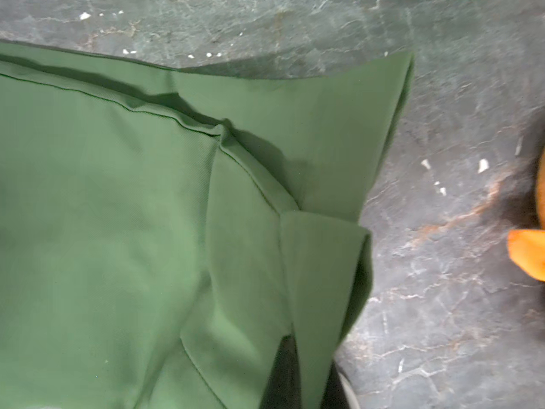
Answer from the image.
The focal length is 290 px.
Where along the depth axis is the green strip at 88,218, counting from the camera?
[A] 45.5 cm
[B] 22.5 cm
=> B
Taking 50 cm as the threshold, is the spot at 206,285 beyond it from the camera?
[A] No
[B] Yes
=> A
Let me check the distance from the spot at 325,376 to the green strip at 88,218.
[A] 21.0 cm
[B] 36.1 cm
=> A
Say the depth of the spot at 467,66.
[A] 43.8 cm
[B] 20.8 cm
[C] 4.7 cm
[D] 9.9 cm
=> B
